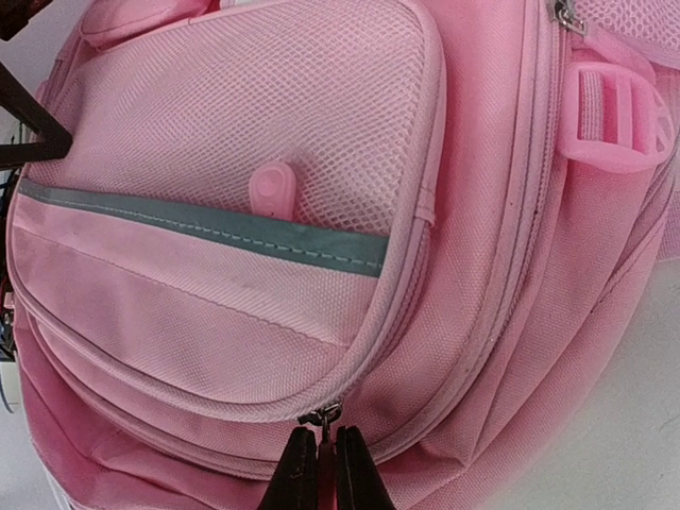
Compute the depth of the spot at (x=624, y=118) in camera coordinates.
A) 0.078 m
B) 0.219 m
C) 0.131 m
D) 0.365 m
Answer:
A
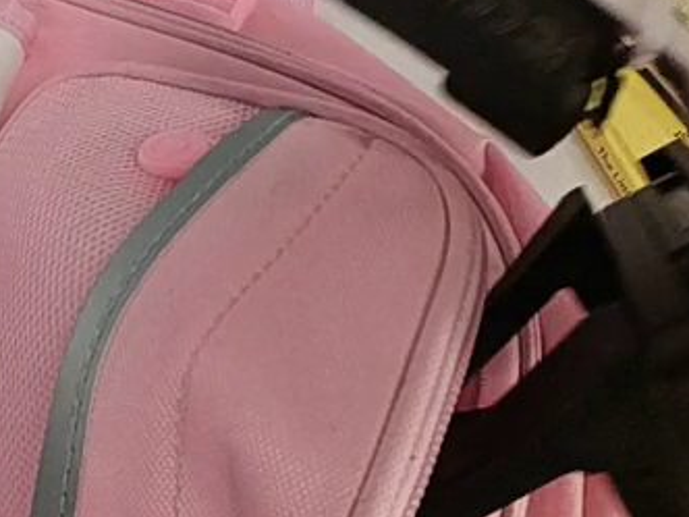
Compute the depth of the spot at (x=679, y=202) in camera coordinates.
A) 0.121 m
B) 0.242 m
Answer:
A
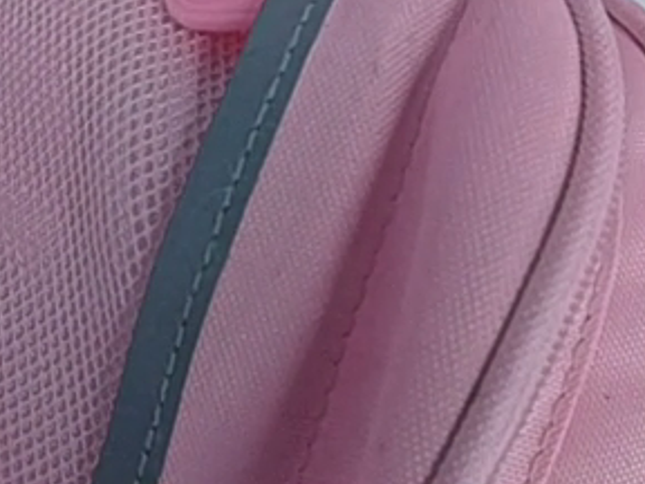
Compute the depth of the spot at (x=433, y=314) in camera coordinates.
A) 0.094 m
B) 0.048 m
Answer:
A
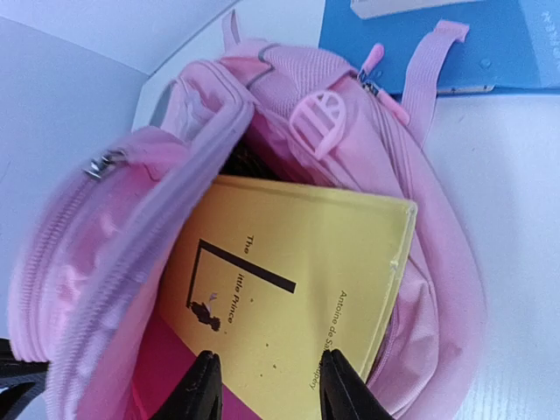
Compute the depth of the spot at (x=338, y=309) in camera coordinates.
A) 0.043 m
B) 0.079 m
C) 0.145 m
Answer:
C
